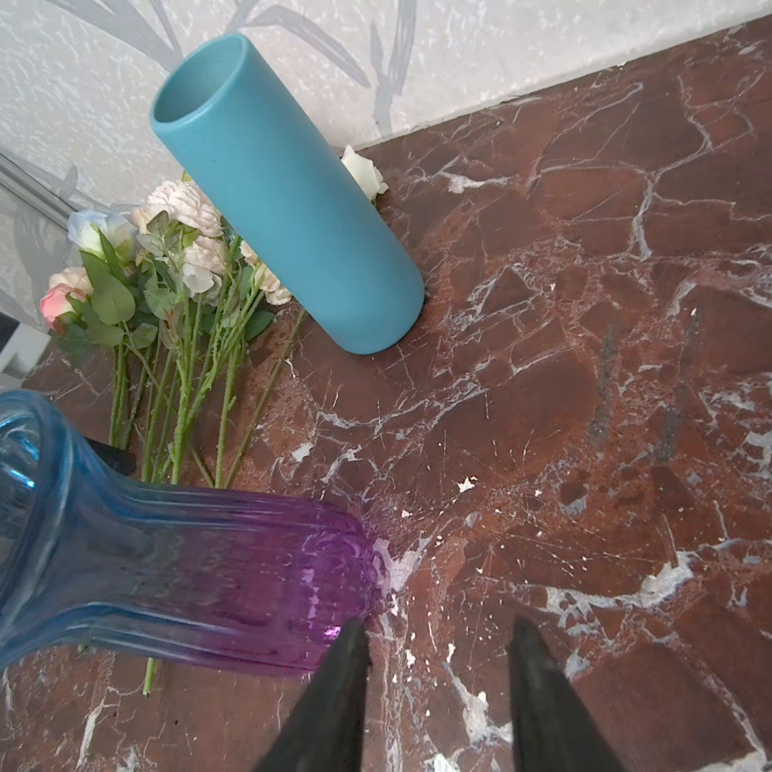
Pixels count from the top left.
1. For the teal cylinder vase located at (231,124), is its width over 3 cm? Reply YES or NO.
YES.
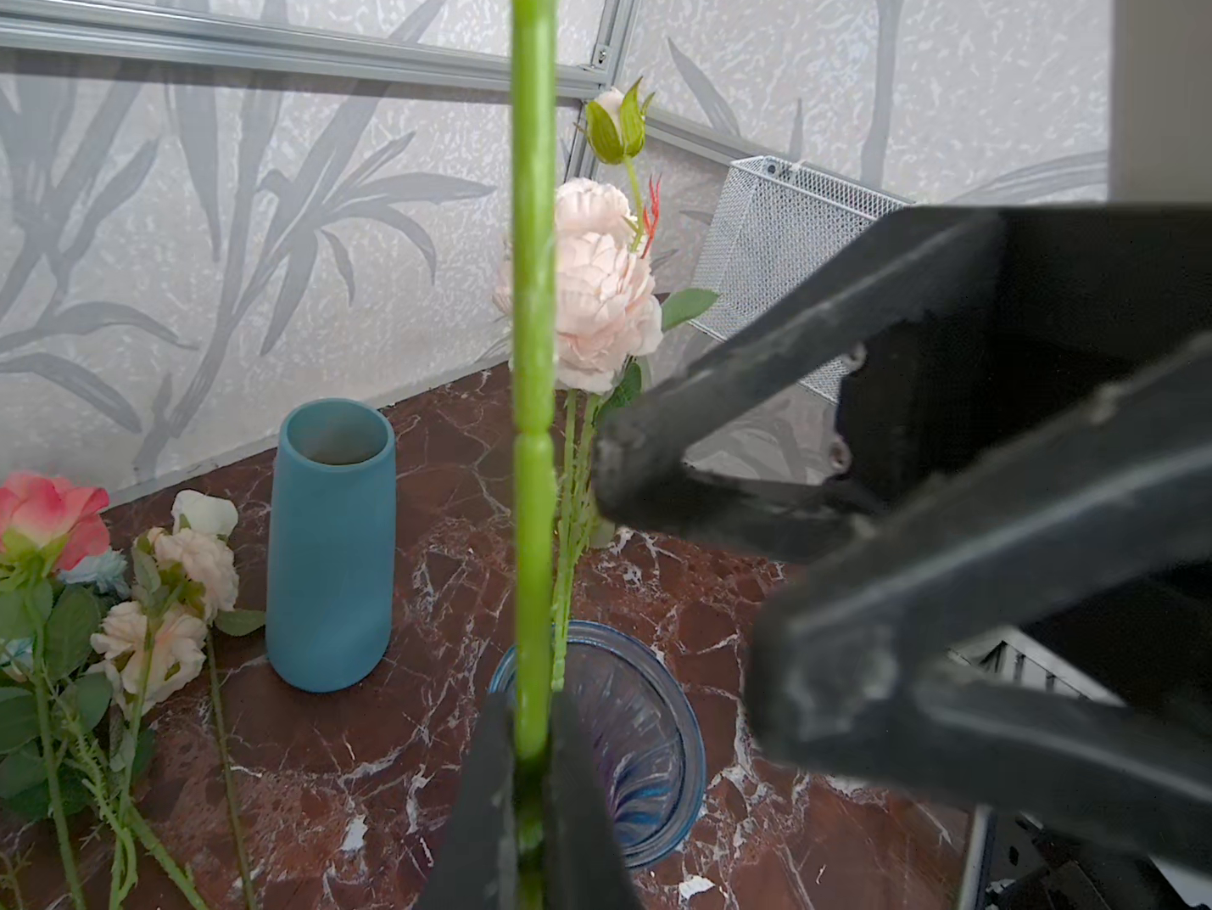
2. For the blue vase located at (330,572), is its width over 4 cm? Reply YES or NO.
YES.
